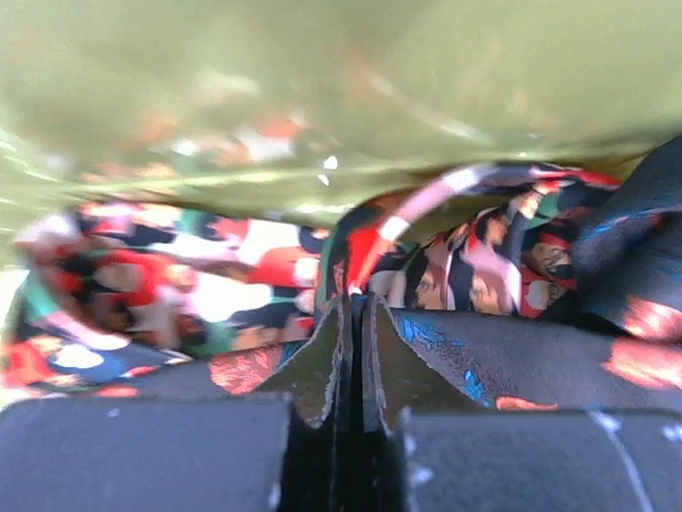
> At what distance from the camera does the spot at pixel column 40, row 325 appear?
18.7 cm from the camera.
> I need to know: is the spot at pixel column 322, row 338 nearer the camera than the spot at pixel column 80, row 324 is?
yes
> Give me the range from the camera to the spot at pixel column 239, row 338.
18.9 cm, roughly.
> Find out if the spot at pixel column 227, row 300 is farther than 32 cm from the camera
no
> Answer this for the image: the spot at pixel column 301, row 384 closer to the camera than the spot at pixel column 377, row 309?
yes
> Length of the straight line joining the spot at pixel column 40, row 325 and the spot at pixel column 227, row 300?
approx 6.7 cm
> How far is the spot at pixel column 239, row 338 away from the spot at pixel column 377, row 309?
About 7.8 cm, straight-line.
